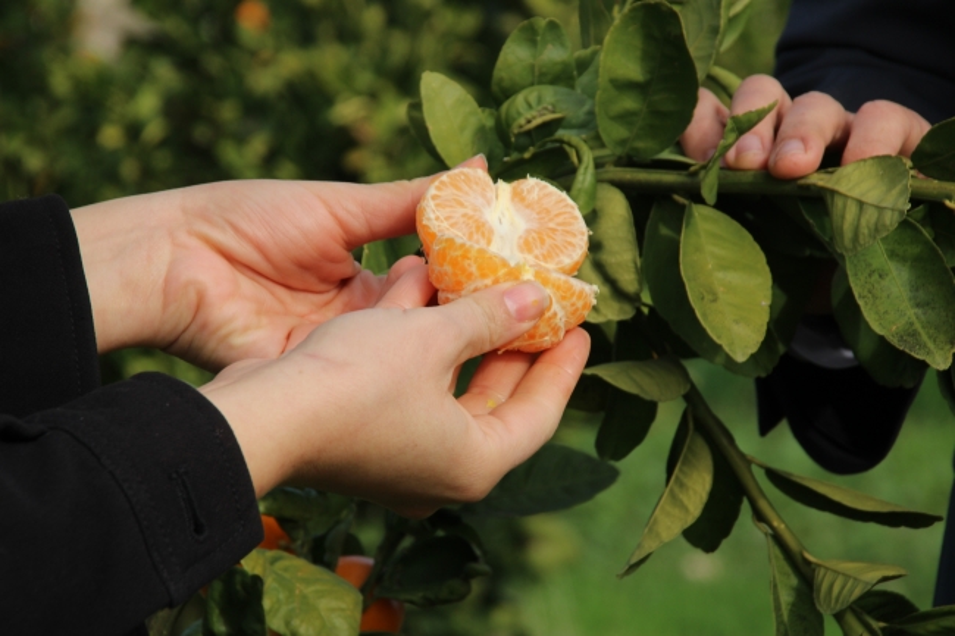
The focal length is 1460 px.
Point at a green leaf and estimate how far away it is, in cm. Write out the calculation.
Position in the image: (845, 501)
Endpoints: (757, 463), (941, 520)
Apparent size = √((941 − 757)² + (520 − 463)²) = 193 px
Real size ≈ 8.0 cm
Depth = focal length × real size / apparent size = 1460 × 8.0 / 193 = 60.5 cm
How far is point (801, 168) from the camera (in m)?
0.588
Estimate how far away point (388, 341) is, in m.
0.589
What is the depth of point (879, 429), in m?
0.777
